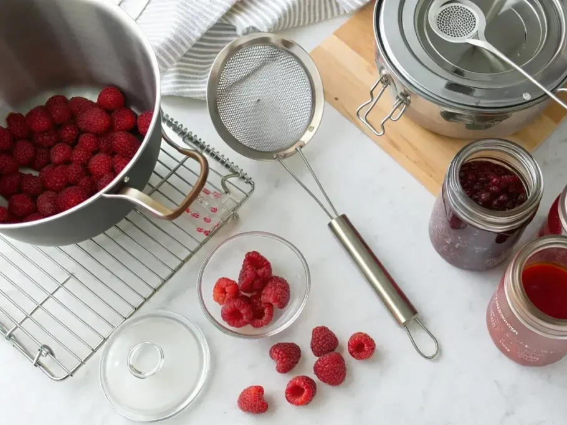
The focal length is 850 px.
What is the longest measurement of the fine mesh strainer at column 281, row 128 in centimeters?
27
What is the longest measurement of the jar of raspberry jam at column 485, row 204 in centimeters?
8
How broad is the small glass bowl at column 232, row 267 in centimeters?
8
What distance separates the copper saucepan handle at column 155, row 204 from the camera in centimeters?
50
I'm about to grab the strainer mesh screen at column 264, row 98. How wide is it in centimeters?
7
Test: the glass bowl of raspberries at column 253, row 285 width greater than 5 cm? Reply YES or NO.
YES
What's the as-the-crow-flies distance from the small glass bowl at column 232, row 267 to the glass bowl of raspberries at column 253, row 285 in centimeters?
3
I want to know how far the glass bowl of raspberries at column 253, row 285 is from the camera. Report lengths in centimeters.
56
